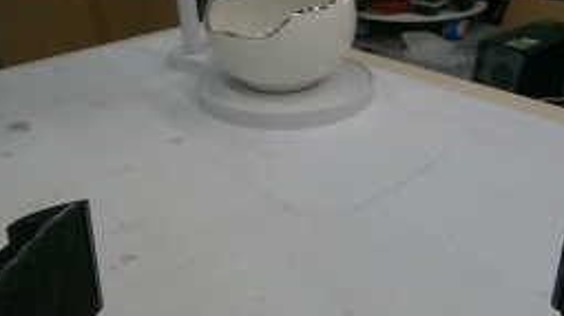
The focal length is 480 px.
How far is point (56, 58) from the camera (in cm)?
61.1
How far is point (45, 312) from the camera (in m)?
0.073
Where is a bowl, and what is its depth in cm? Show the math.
Pixel: (259, 54)
Endpoints: (211, 48), (354, 7)
Size in the image = √((354 - 211)² + (48 - 7)²) = 149 px
Real size ≈ 12.5 cm
Depth = focal length · real size / size in the image = 480 · 12.5 / 149 = 40.3 cm
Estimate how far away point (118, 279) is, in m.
0.259
